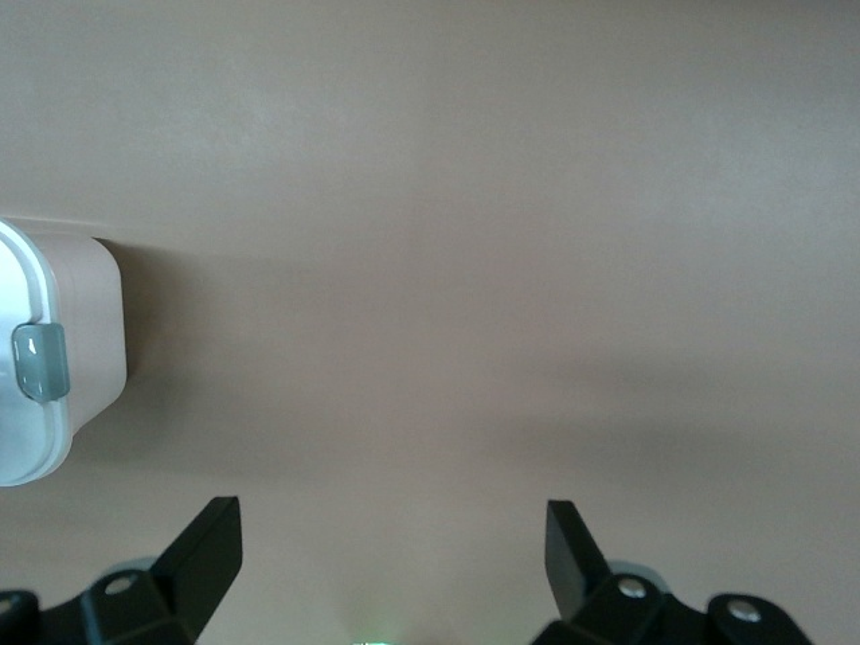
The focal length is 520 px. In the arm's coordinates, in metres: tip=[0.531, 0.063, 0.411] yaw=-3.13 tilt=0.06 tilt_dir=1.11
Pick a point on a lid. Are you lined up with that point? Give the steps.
Lid: at (34, 366)
Where the gripper would land: (430, 314)
Error right in the picture ~ -0.313 m
Error up in the picture ~ -0.011 m
Picture right, in the arm's axes = (cos(yaw), sin(yaw)) = (cos(-3.13), sin(-3.13)) = (-1.000, -0.012)
Picture up, in the arm's axes = (-sin(yaw), cos(yaw)) = (0.012, -1.000)
Move = error right * picture right + error up * picture up = -0.313 * (-1.000, -0.012) + (-0.011) * (0.012, -1.000) = (0.313, 0.015) m
Target = tip + move = (0.531, 0.063) + (0.313, 0.015) = (0.844, 0.078) m
Distance to move = sqrt(0.313**2 + 0.015**2) = 0.313 m
Lined up (within 0.02 m)? 0.313 >= 0.02, so no
